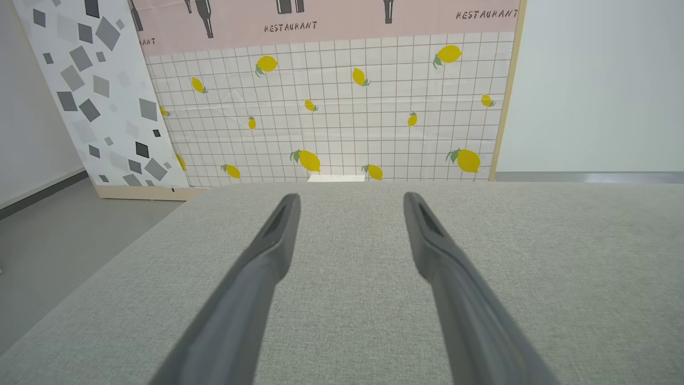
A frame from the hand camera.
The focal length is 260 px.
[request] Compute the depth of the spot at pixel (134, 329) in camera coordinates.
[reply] The spot at pixel (134, 329) sits about 23.7 cm away.
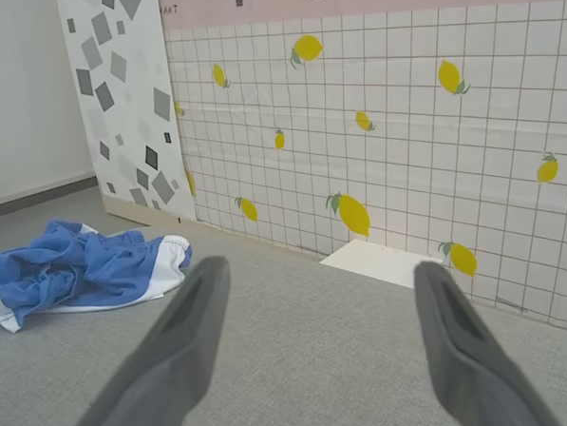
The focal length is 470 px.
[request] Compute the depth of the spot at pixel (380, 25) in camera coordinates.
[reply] The spot at pixel (380, 25) sits about 87.6 cm away.
